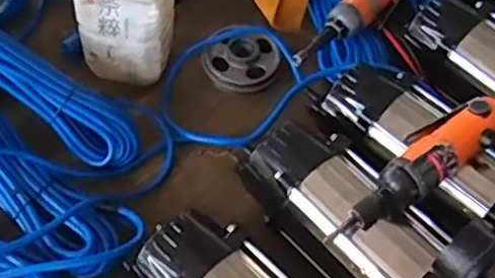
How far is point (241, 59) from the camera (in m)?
0.76
